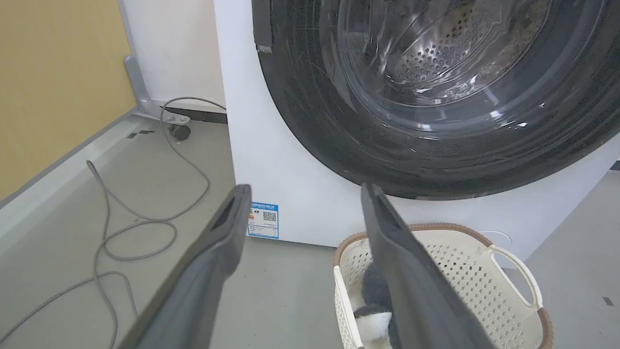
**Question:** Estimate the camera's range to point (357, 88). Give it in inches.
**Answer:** about 16.0 in

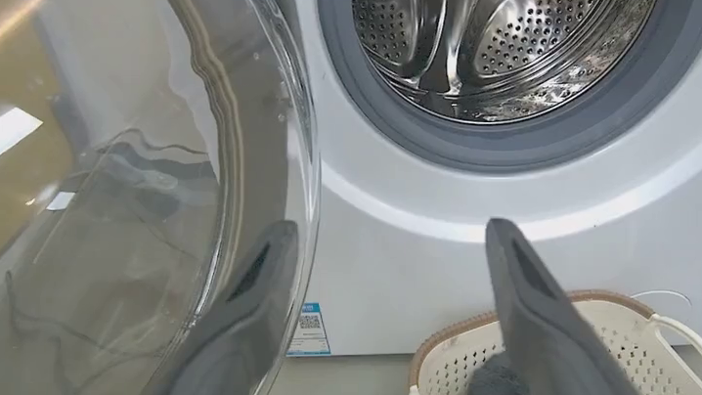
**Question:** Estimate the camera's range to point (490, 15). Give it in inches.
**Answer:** about 29.7 in

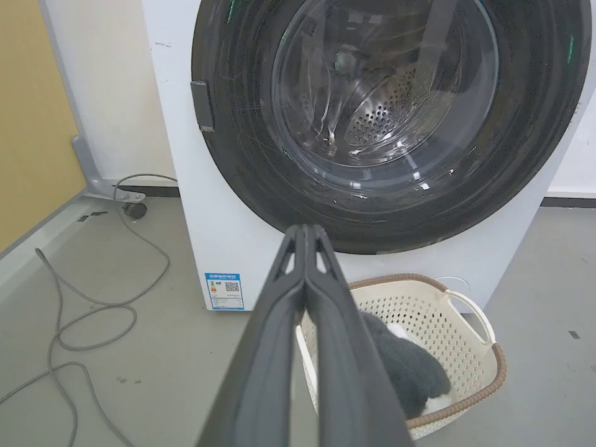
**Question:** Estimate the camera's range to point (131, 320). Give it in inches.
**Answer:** about 27.5 in

